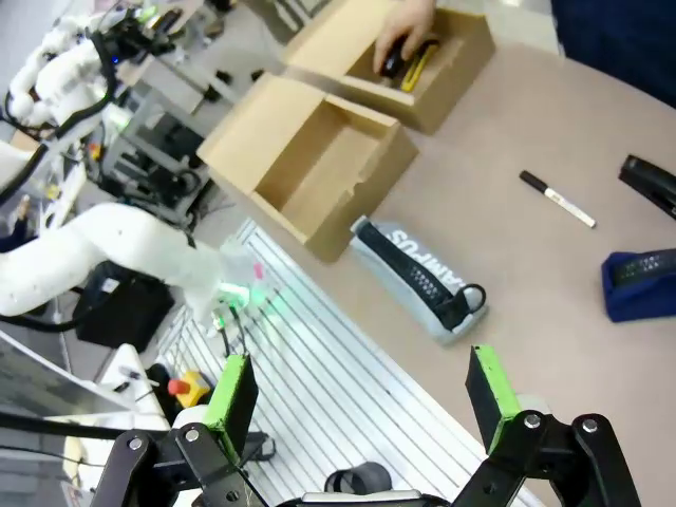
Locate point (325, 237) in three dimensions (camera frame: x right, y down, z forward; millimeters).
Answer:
(-18, -32, 530)

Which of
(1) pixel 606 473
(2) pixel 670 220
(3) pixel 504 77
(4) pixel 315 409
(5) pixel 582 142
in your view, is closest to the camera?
(1) pixel 606 473

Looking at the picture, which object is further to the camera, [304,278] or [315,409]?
[315,409]

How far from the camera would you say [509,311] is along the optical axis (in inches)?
17.40

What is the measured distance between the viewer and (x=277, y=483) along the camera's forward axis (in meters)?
0.656

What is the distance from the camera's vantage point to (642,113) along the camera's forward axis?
1.339 ft

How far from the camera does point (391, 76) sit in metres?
0.565

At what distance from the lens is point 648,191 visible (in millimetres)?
378

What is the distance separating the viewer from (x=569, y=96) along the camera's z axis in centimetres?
46.7

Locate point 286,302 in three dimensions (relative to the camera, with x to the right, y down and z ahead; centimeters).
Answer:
(-10.3, 8.4, 75.9)

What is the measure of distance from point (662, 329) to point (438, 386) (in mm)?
299

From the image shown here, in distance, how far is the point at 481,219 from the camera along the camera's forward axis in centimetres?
48.9

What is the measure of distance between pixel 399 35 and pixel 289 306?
52.6cm

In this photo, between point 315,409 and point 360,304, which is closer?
point 360,304

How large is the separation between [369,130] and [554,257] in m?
0.330

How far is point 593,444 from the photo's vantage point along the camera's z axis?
7.4 centimetres

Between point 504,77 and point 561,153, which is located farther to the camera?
point 504,77

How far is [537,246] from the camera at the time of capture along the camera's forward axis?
0.446 meters

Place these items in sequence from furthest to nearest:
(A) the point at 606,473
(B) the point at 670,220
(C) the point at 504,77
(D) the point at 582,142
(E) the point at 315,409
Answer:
(E) the point at 315,409
(C) the point at 504,77
(D) the point at 582,142
(B) the point at 670,220
(A) the point at 606,473

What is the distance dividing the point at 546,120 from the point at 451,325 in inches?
13.10

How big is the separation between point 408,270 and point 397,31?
37.4 cm

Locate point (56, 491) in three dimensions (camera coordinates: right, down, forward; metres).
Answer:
(-0.815, 0.667, 0.748)

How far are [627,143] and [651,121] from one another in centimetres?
6.2
